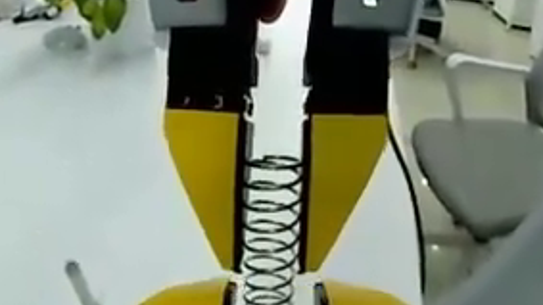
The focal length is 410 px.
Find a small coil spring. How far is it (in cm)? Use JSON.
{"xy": [273, 188], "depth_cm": 11.0}
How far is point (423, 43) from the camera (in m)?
3.376
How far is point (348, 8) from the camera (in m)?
0.106
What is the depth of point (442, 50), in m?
3.365
